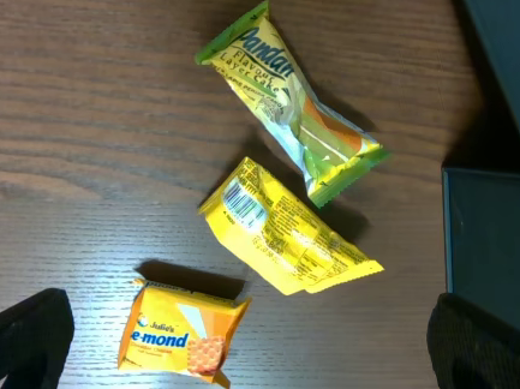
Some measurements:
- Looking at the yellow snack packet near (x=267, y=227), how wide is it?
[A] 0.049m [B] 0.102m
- A
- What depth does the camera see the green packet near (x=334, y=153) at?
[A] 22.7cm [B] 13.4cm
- A
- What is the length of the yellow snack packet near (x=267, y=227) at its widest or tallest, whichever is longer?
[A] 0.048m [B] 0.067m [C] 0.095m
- C
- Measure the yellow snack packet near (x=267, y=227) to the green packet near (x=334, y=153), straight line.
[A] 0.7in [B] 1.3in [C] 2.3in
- C
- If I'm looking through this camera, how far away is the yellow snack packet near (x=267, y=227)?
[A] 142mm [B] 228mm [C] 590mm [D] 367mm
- B
